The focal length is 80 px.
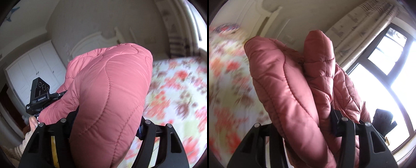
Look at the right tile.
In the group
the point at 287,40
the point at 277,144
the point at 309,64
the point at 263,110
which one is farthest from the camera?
the point at 287,40

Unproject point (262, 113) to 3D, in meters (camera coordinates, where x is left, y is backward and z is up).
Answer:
(0.144, -0.188, -0.083)

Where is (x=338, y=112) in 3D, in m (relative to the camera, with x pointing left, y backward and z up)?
(-0.031, -0.090, -0.034)

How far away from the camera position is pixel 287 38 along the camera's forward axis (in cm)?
94.8

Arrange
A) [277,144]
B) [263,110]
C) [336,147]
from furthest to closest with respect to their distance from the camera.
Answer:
[263,110] > [336,147] > [277,144]

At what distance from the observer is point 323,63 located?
3.94 inches

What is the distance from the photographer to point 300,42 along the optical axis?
108.2cm

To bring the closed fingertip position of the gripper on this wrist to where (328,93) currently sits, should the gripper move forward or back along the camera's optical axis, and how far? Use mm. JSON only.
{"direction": "back", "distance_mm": 32}

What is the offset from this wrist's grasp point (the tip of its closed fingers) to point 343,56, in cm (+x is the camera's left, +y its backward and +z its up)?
(-30.1, -57.5, 31.3)

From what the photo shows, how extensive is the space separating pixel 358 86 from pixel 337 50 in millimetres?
605

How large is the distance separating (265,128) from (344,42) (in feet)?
3.110

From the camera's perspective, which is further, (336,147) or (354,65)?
(354,65)

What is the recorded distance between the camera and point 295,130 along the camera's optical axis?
56 mm

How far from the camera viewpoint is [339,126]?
0.071 metres

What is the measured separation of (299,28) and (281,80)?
1.156 m

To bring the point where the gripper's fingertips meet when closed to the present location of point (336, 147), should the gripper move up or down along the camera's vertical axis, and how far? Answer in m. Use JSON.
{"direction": "down", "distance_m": 0.035}

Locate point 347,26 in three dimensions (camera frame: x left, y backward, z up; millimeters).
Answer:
(-474, -798, 791)

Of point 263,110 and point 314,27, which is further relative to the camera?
point 314,27

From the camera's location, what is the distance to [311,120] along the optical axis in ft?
0.226

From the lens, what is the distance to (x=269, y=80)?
6.6cm

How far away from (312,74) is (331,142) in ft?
0.285

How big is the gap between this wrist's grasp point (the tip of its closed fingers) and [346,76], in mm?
100

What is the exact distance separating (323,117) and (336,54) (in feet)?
2.825

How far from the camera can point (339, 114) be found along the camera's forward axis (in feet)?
0.286

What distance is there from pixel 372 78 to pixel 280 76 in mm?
1171

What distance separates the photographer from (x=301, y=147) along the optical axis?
51 mm
